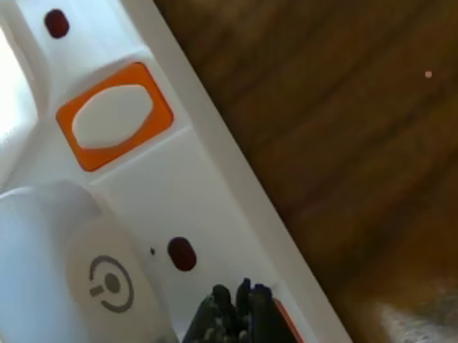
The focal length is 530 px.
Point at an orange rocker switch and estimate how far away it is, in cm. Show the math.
Pixel: (118, 113)
Edge pixels: (69, 143), (159, 89)
Apparent span = sqrt((159 - 69)**2 + (143 - 89)**2) = 105 px
True span ~ 2.2 cm
Depth = focal length * true span / apparent span = 530 * 2.2 / 105 = 11.1 cm
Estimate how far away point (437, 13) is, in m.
0.107
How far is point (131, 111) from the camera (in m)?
0.110
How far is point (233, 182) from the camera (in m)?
0.110
